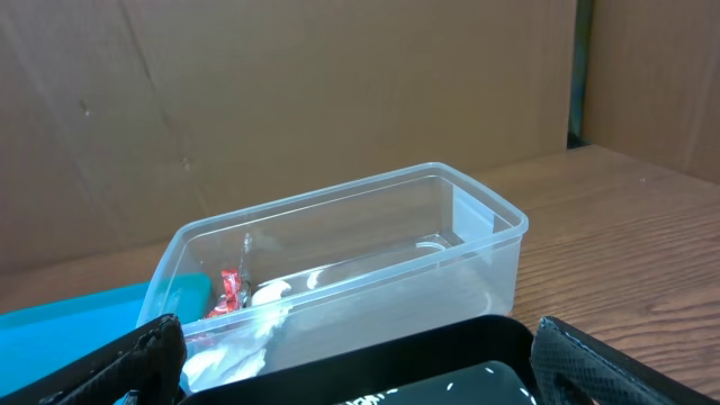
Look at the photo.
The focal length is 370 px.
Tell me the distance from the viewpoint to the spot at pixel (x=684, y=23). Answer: about 0.478 meters
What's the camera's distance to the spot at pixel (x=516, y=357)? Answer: about 0.277 meters
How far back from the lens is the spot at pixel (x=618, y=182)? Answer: about 0.530 meters
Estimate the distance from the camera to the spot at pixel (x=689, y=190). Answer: about 0.480 meters
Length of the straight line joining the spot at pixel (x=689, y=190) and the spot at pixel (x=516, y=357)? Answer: about 0.401 meters
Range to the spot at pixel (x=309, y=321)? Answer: about 0.272 meters
